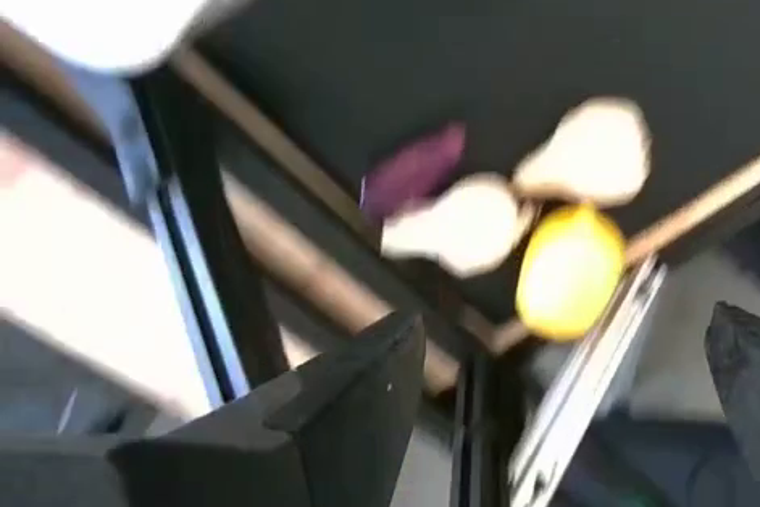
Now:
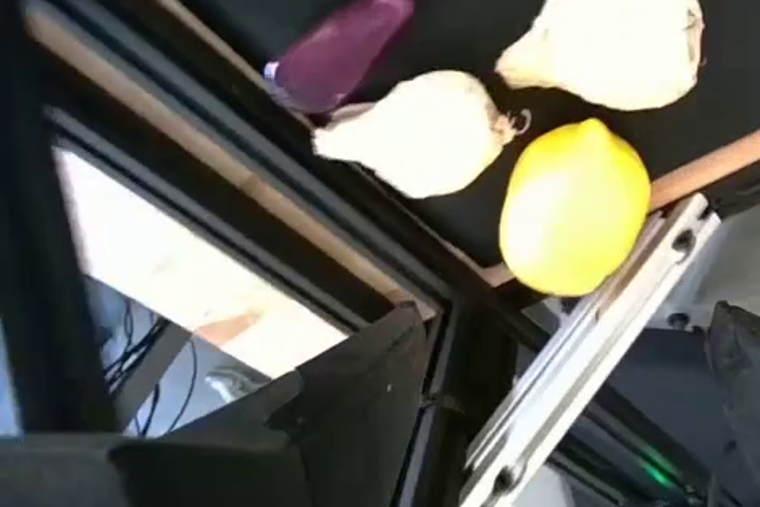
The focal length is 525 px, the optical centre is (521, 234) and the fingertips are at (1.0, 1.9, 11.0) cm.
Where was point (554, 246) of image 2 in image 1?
[560, 294]
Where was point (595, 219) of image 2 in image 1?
[591, 270]
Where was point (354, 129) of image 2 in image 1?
[417, 224]
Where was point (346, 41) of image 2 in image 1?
[416, 161]
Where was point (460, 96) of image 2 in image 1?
[495, 192]
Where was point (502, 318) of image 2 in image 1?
[512, 372]
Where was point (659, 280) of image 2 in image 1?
[627, 324]
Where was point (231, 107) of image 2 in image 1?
[317, 210]
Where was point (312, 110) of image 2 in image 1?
[387, 213]
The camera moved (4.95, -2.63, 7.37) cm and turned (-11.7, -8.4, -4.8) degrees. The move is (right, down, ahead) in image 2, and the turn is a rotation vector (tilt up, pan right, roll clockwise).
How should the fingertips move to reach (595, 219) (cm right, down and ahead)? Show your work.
In image 1: (591, 270)
Lens distortion: small
With the camera's turn undone = (591, 270) rotated by (11.7, 8.4, 4.8) degrees = (673, 171)
Disparity in x = 673 - 595 = 78 px
Pixels from centre = 673 - 521 = 152 px
Depth = (focal length × move right - pixels from centre × move ahead) / disparity = (525 × 4.95 - 152 × 7.37) / 78 = (2598.75 - 1120.24) / 78 = 1478.51 / 78 = 19.0 cm
Right of the camera = (x - centre x) × depth / focal length = (595 - 521) × 19.0 / 525 = 2.7 cm
Down from the camera = (y - centre y) × depth / focal length = (219 - 234) × 19.0 / 525 = -0.5 cm
Offset = (right, down, depth) - fingertips = (2.7, -0.5, 19.0) - (1.0, 1.9, 11.0) = (1.7, -2.4, 8.0) cm
Between the fingers? no
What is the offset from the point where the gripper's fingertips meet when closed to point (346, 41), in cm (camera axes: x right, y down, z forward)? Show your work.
In image 1: (416, 161)
Lens distortion: small
With the camera's turn undone = (416, 161) rotated by (11.7, 8.4, 4.8) degrees = (502, 43)
Disparity in x = 502 - 346 = 156 px
Pixels from centre = 502 - 521 = -19 px
Depth = (focal length × move right - pixels from centre × move ahead) / disparity = (525 × 4.95 - (-19) × 7.37) / 156 = (2598.75 - (-140.03)) / 156 = 2738.78 / 156 = 17.6 cm
Right of the camera = (x - centre x) × depth / focal length = (346 - 521) × 17.6 / 525 = -5.9 cm
Down from the camera = (y - centre y) × depth / focal length = (41 - 234) × 17.6 / 525 = -6.5 cm
Offset = (right, down, depth) - fingertips = (-5.9, -6.5, 17.6) - (1.0, 1.9, 11.0) = (-6.9, -8.4, 6.6) cm
Between the fingers? no
